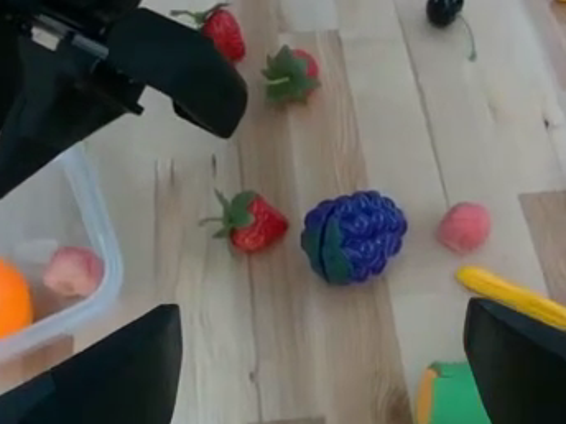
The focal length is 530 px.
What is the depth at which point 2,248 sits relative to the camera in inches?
12.15

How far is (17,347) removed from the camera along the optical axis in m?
0.231

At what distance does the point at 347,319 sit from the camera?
28.9cm

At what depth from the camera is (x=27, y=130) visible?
0.718ft

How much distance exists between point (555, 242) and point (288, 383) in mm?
174

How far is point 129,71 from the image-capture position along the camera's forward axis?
0.193 meters

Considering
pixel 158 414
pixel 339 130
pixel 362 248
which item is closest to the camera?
pixel 158 414

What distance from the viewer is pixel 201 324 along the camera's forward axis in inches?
11.32

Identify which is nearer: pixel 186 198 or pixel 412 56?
pixel 186 198

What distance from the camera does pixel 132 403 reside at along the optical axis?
0.077m

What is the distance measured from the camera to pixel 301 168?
33.3cm

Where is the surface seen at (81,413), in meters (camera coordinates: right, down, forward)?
(-0.024, 0.024, 0.062)

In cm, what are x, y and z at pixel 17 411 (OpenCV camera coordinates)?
(-3.1, 2.4, 6.1)

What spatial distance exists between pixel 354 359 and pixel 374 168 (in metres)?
0.119

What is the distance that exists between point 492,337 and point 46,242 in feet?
0.913

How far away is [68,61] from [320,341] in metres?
0.181

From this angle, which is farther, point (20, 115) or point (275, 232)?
point (275, 232)

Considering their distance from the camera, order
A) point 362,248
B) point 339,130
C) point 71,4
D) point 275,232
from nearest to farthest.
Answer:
point 71,4 < point 362,248 < point 275,232 < point 339,130

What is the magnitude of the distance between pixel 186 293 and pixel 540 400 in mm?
235

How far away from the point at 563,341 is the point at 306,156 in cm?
26.0

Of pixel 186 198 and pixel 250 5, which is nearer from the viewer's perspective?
pixel 186 198

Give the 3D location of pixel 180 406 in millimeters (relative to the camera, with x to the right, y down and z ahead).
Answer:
(-53, 100, 268)

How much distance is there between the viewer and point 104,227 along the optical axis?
0.842 ft
